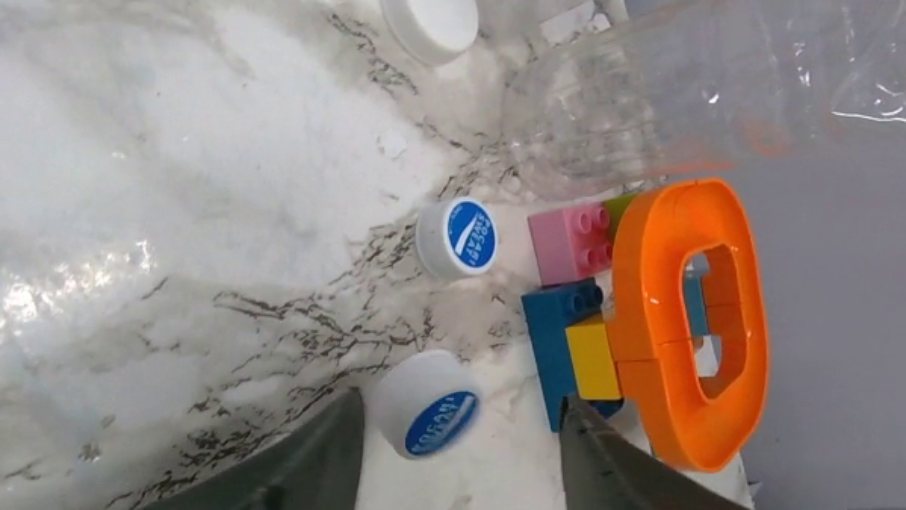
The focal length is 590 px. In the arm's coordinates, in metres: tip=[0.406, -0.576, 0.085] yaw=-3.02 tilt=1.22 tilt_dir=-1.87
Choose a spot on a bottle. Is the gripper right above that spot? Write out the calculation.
Bottle: at (814, 56)
Going straight down, the gripper lands at: (413, 411)
Error right in the image ≈ 0.089 m
Error up in the image ≈ 0.112 m
Image right, in the arm's axes = (cos(yaw), sin(yaw)) = (cos(-3.02), sin(-3.02)) = (-0.993, -0.121)
Image up, in the arm's axes = (-sin(yaw), cos(yaw)) = (0.121, -0.993)
Move = error right × image right + error up × image up = 0.089 × (-0.993, -0.121) + 0.112 × (0.121, -0.993) = (-0.075, -0.122) m
Goal = tip + move = (0.406, -0.576) + (-0.075, -0.122) = (0.331, -0.698) m
Length of the move = √((-0.075)² + (-0.122)²) = 0.143 m
Lined up (within 0.02 m)? 0.143 ≥ 0.02, so no
